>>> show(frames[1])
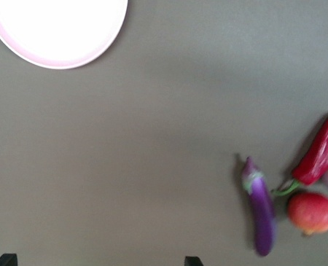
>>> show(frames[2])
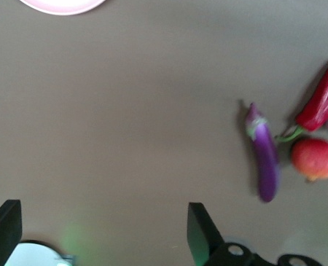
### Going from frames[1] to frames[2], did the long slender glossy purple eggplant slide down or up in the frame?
up

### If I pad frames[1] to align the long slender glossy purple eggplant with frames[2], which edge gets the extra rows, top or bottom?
bottom

